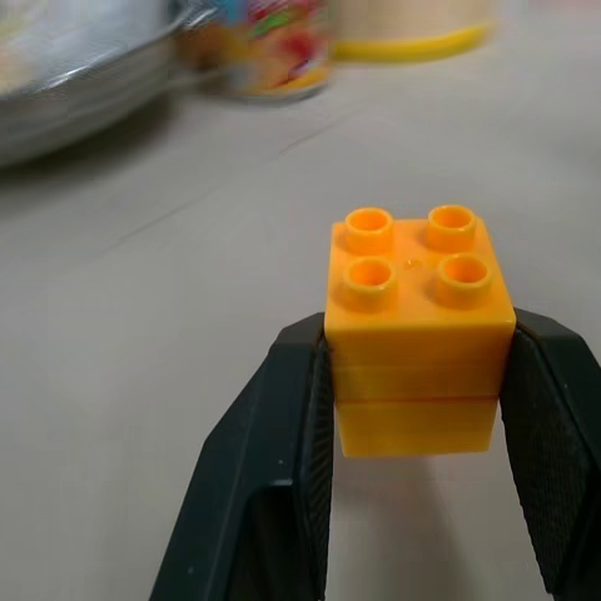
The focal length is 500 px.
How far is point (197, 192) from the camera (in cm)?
23.0
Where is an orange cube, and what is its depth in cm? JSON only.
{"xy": [418, 328], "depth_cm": 8.2}
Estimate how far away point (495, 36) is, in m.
0.383
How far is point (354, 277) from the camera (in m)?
0.087
